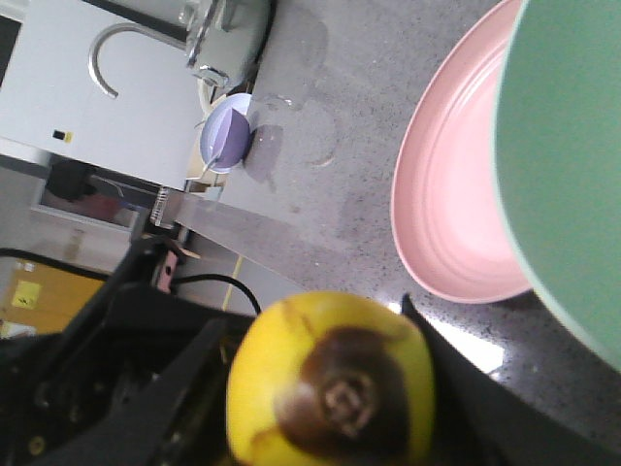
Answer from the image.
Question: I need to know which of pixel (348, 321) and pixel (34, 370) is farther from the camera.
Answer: pixel (34, 370)

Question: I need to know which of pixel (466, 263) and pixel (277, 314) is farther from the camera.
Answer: pixel (466, 263)

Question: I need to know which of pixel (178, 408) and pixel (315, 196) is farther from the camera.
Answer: pixel (315, 196)

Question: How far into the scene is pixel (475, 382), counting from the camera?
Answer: 7.6 cm

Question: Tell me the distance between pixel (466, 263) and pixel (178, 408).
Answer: 26.6 cm

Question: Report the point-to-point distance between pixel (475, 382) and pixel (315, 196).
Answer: 51.5 cm

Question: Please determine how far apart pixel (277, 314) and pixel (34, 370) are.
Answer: 12.4 cm

